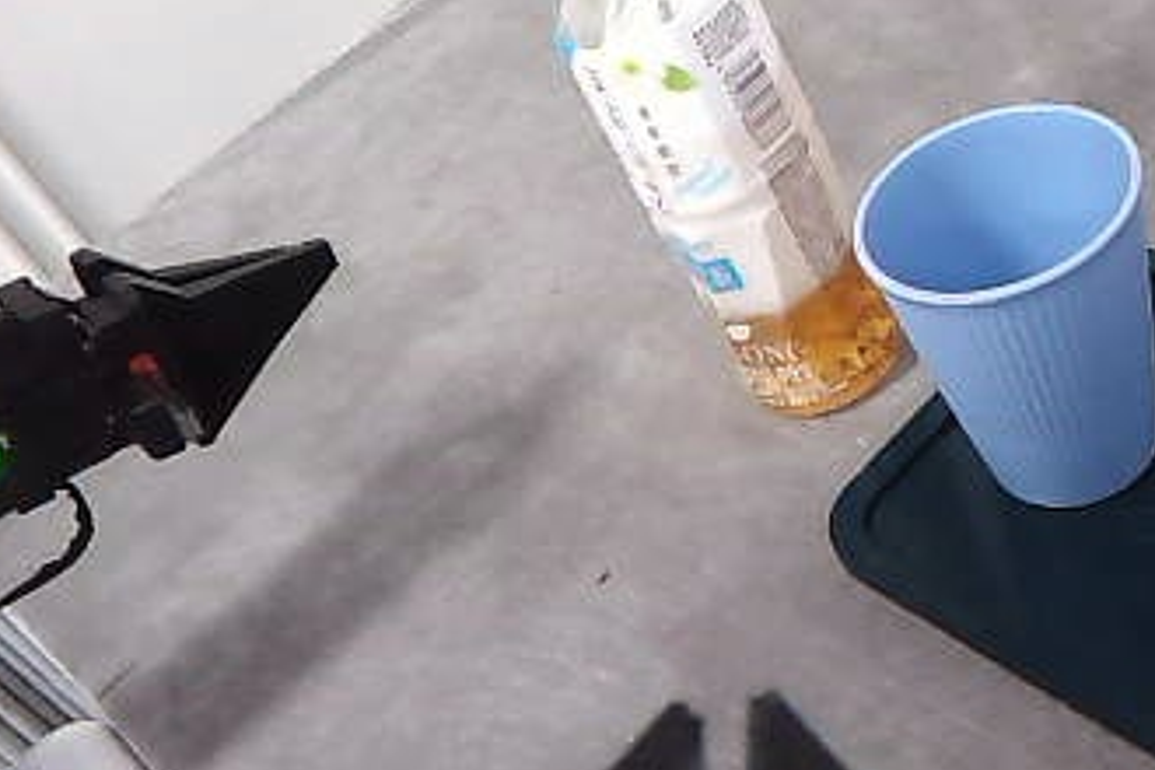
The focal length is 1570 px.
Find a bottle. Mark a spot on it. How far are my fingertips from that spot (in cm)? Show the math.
Where the fingertips would meet: pixel (730, 751), depth ≈ 12.3 cm
Bottle: pixel (670, 47), depth ≈ 47.5 cm
Forward = object depth − fingertip depth = 47.5 − 12.3 = 35.2 cm
Right of the fingertips ≈ -1.5 cm
Down from the fingertips ≈ -12.8 cm
Total distance = √(forward² + right² + down²) = √(35.2² + (-1.5)² + (-12.8)²) = 37.5 cm
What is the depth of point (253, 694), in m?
0.582
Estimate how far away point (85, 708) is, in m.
0.625
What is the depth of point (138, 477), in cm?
70.8
